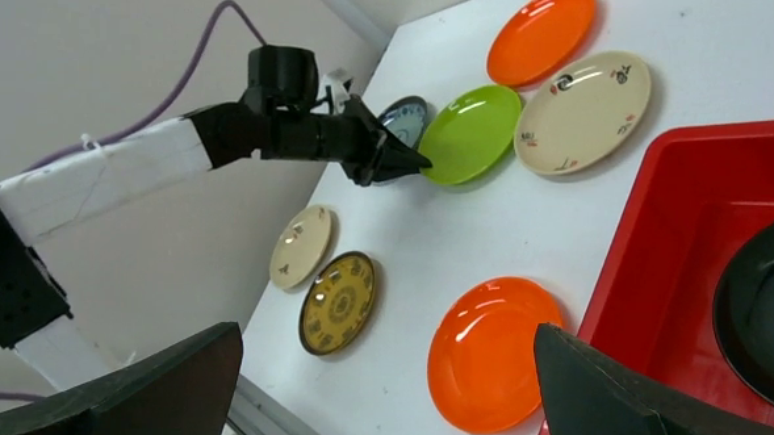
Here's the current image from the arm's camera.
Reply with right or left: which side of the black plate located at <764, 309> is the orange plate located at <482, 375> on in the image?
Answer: left
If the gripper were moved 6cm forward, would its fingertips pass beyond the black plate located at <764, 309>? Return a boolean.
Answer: false
